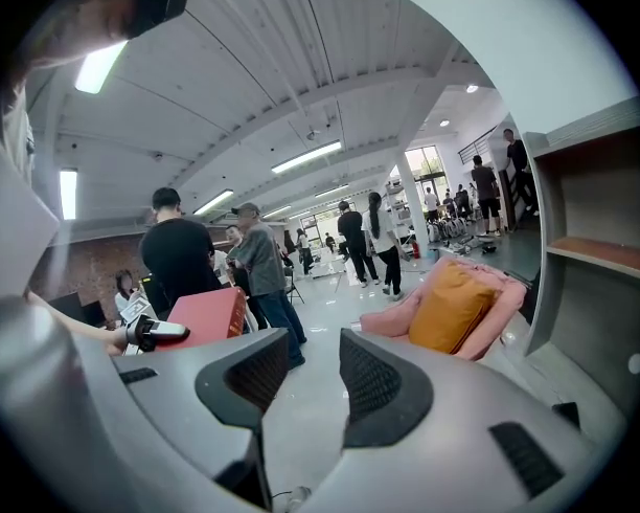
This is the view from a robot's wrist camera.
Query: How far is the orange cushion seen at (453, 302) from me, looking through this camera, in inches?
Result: Approx. 21.6 inches.
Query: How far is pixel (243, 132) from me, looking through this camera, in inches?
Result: Approx. 63.1 inches.
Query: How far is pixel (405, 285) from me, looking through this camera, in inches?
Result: Approx. 100.9 inches.
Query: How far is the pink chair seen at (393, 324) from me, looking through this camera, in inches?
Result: Approx. 36.5 inches.
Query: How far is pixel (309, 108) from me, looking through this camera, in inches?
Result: Approx. 56.8 inches.
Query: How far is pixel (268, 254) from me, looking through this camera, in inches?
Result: Approx. 55.6 inches.
